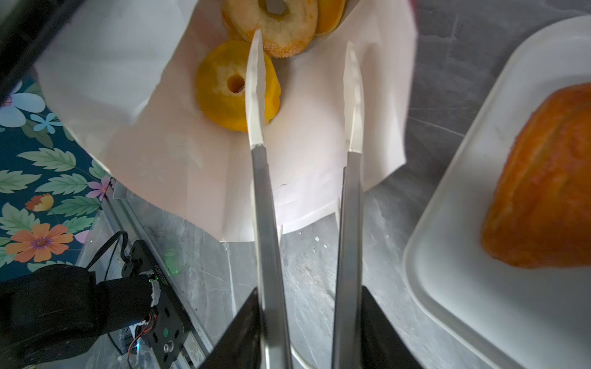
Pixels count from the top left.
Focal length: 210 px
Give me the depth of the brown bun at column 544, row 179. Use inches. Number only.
5
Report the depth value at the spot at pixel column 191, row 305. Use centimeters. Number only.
29
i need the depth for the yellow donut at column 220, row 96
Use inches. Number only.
7
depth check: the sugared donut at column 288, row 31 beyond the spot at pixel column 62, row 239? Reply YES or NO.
NO
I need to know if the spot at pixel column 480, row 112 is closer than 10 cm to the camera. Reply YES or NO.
NO
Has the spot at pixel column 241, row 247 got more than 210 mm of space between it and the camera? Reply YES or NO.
YES
